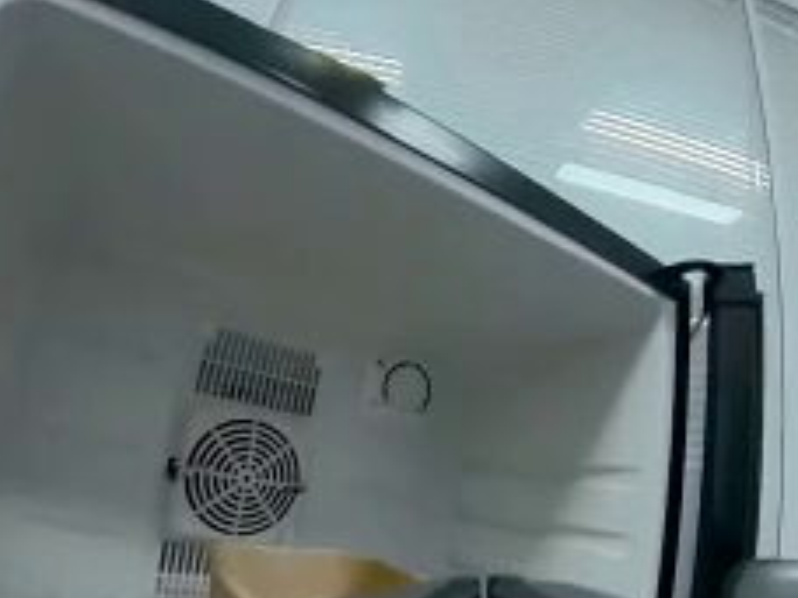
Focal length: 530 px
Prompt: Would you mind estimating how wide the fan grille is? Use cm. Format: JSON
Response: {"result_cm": 8.5}

